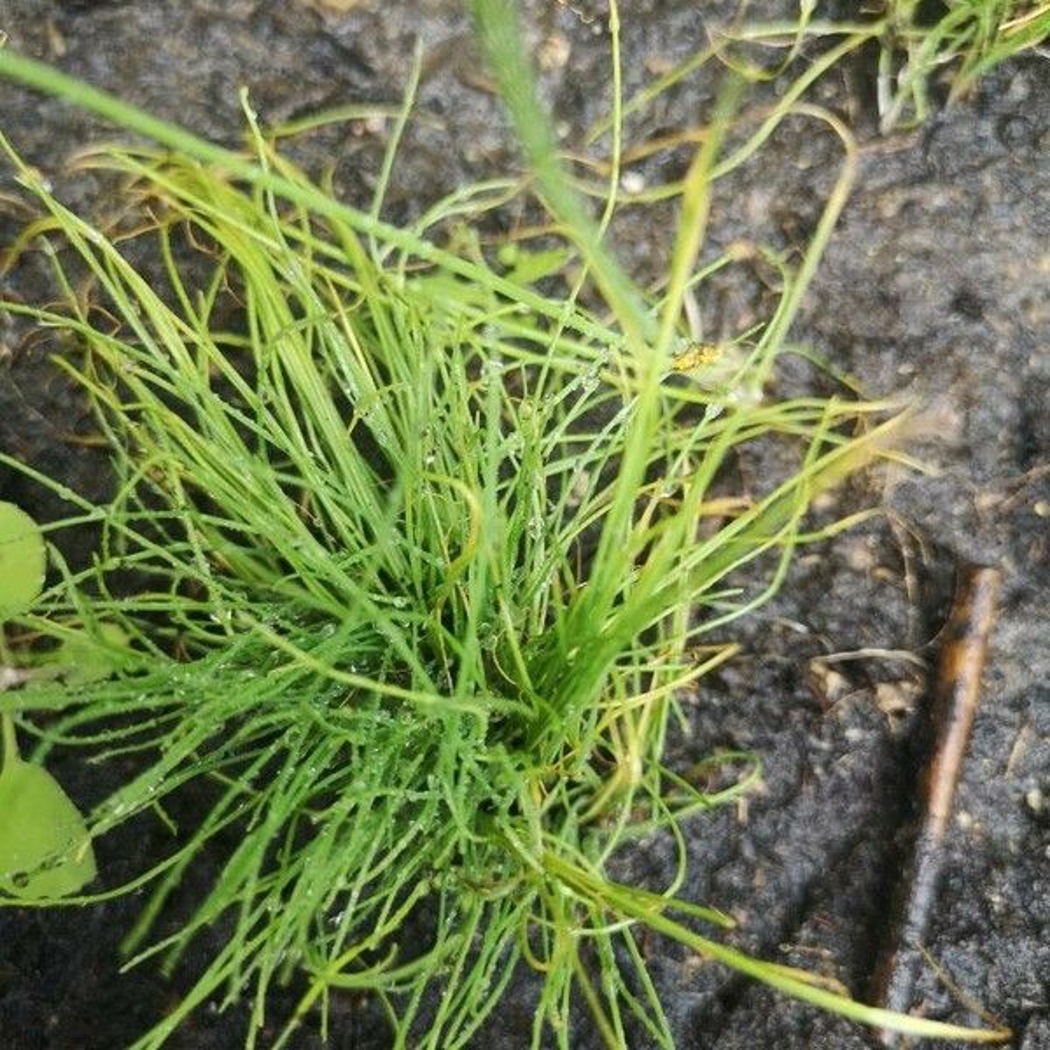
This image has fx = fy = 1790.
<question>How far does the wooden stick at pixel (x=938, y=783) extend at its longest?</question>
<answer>0.06 metres</answer>
